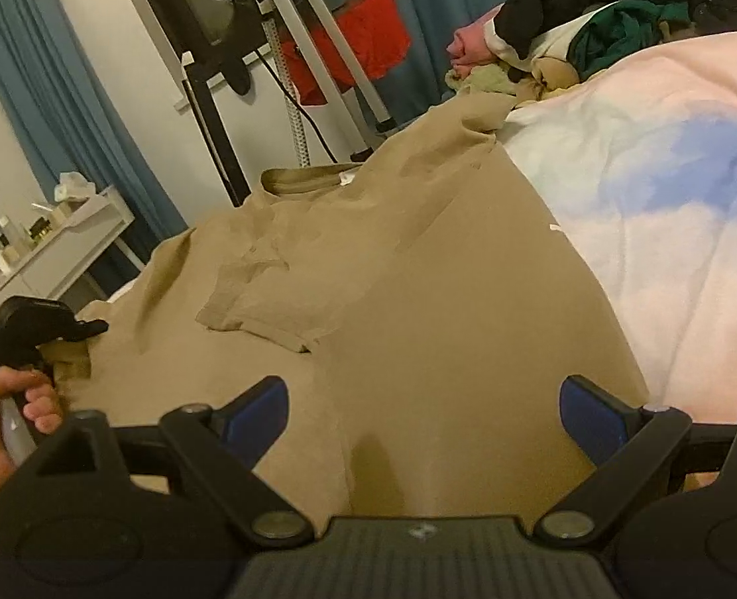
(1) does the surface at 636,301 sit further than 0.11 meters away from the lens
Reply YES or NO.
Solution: YES
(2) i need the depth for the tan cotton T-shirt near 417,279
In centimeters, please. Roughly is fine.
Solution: 29 centimeters
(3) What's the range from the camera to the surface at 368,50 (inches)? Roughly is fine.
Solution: 40 inches
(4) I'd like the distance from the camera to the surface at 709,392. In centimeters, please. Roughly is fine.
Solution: 15 centimeters
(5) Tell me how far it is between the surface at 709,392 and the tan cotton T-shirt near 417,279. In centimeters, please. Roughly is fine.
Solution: 17 centimeters
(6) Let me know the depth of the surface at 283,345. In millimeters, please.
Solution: 301 millimeters
